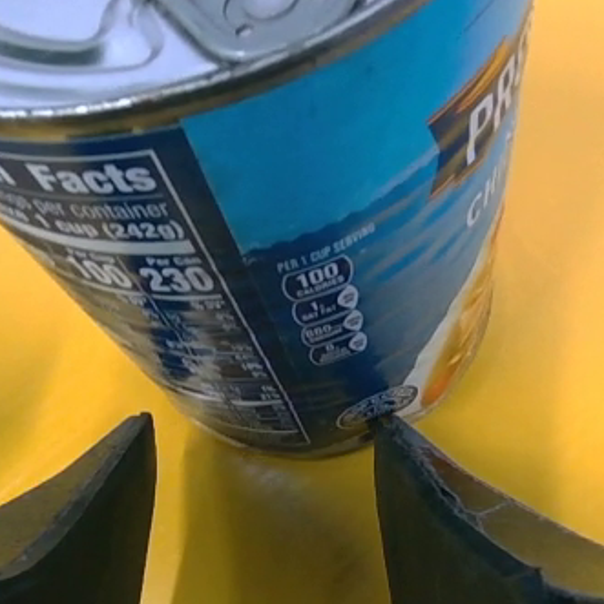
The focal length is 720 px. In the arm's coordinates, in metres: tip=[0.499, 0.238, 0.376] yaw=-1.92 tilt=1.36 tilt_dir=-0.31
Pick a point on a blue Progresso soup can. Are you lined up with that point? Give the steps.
Blue Progresso soup can: pixel (241, 123)
Where the gripper would land, going straight down: (262, 438)
Offset right in the image ≈ 0.018 m, ignoring height (the point only appears left of the landing spot because of the viewpoint)
Offset up in the image ≈ -0.004 m
Image right, in the arm's axes = (cos(yaw), sin(yaw)) = (cos(-1.92), sin(-1.92)) = (-0.342, -0.940)
Image up, in the arm's axes = (-sin(yaw), cos(yaw)) = (0.940, -0.342)
Move = offset right × image right + offset up × image up = 0.018 × (-0.342, -0.940) + (-0.004) × (0.940, -0.342) = (-0.010, -0.016) m
Goal = tip + move = (0.499, 0.238) + (-0.010, -0.016) = (0.489, 0.222) m
Distance to move = √((-0.010)² + (-0.016)²) = 0.019 m
Lined up (within 0.02 m)? 0.019 < 0.02, so yes
